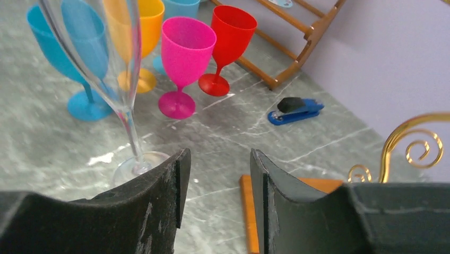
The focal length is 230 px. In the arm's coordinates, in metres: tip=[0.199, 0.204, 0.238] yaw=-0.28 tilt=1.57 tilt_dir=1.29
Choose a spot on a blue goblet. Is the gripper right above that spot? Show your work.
Blue goblet: pixel (88, 108)
Going straight down, the gripper lands at: (179, 241)
Error right in the image ≈ -0.188 m
Error up in the image ≈ 0.198 m
Image right, in the arm's axes = (cos(yaw), sin(yaw)) = (cos(-0.28), sin(-0.28)) = (0.961, -0.276)
Image up, in the arm's axes = (-sin(yaw), cos(yaw)) = (0.276, 0.961)
Move = error right × image right + error up × image up = -0.188 × (0.961, -0.276) + 0.198 × (0.276, 0.961) = (-0.126, 0.242) m
Target = tip + move = (0.199, 0.204) + (-0.126, 0.242) = (0.073, 0.446) m
Length of the move = √((-0.126)² + 0.242²) = 0.273 m
Lined up (within 0.02 m)? 0.273 ≥ 0.02, so no
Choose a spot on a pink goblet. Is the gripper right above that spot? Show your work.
Pink goblet: pixel (188, 35)
Going straight down, the gripper lands at: (179, 241)
Error right in the image ≈ -0.042 m (as if seen from straight overhead; perspective puts the point's pixel right of the landing spot)
Error up in the image ≈ 0.280 m
Image right, in the arm's axes = (cos(yaw), sin(yaw)) = (cos(-0.28), sin(-0.28)) = (0.961, -0.276)
Image up, in the arm's axes = (-sin(yaw), cos(yaw)) = (0.276, 0.961)
Move = error right × image right + error up × image up = -0.042 × (0.961, -0.276) + 0.280 × (0.276, 0.961) = (0.037, 0.281) m
Target = tip + move = (0.199, 0.204) + (0.037, 0.281) = (0.236, 0.485) m
Length of the move = √(0.037² + 0.281²) = 0.283 m
Lined up (within 0.02 m)? 0.283 ≥ 0.02, so no
